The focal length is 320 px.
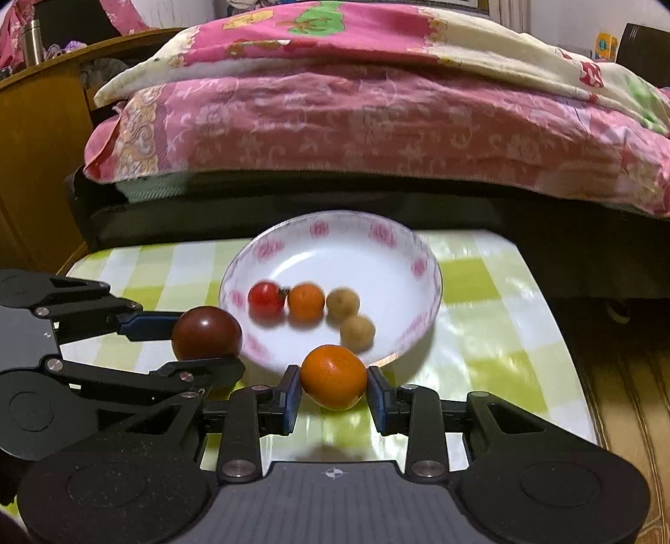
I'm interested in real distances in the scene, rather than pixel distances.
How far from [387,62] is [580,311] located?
661mm

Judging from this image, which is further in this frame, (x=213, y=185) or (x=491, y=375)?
(x=213, y=185)

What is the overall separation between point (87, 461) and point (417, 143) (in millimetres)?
329

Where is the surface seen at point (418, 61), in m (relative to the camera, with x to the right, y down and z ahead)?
(0.084, -0.216, 0.271)

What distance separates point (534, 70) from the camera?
0.881 ft

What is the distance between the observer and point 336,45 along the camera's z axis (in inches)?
10.68

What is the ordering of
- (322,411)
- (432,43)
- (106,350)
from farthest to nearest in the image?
(432,43) > (106,350) > (322,411)

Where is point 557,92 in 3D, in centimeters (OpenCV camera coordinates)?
(25.5, -21.4, 26.5)

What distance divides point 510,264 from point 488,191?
0.080 m

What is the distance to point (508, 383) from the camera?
206mm

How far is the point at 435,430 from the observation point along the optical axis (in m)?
0.065

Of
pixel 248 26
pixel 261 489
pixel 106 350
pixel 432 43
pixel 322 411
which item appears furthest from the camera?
pixel 248 26

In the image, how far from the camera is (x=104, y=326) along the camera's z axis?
0.144 meters

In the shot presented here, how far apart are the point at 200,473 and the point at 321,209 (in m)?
0.305

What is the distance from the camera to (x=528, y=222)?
319 millimetres

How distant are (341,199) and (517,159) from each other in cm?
19.2

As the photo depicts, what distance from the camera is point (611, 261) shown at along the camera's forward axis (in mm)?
333

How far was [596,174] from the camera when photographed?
0.270 metres

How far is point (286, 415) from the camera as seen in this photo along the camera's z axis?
0.095 meters

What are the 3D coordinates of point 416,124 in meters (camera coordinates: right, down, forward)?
(0.078, -0.144, 0.283)

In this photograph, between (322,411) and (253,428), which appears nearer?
(253,428)

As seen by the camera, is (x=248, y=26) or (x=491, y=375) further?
(x=248, y=26)

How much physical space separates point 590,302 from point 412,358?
0.658 metres
